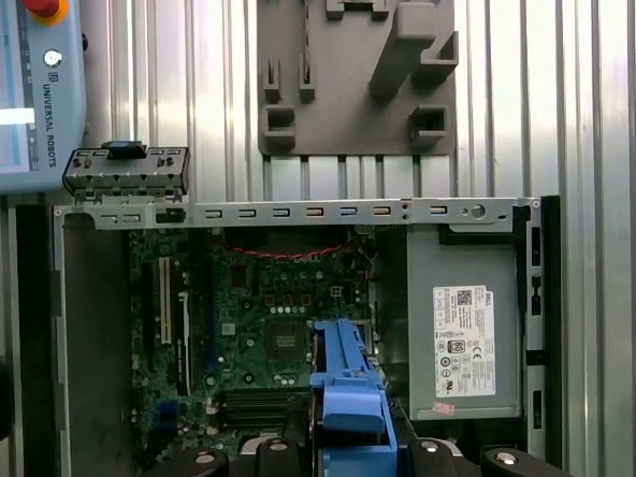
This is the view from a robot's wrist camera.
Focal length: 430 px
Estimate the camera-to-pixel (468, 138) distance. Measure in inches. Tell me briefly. About 17.8 in from the camera.
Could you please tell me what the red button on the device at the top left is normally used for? It is normally used to stop the robot in an emergency.
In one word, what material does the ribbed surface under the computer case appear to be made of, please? Metal
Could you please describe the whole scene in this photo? An open desktop computer case lies on a ribbed surface, showing a green circuit board and a grey power supply with a white label. A gripper at the bottom is by a blue plastic part, and a dark grey fixture sits above the case. Part of a light blue Universal Robots control pendant is visible at the upper left.
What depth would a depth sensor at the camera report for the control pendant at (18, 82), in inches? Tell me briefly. Maybe 16.1 in.
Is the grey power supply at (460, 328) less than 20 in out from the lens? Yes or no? yes
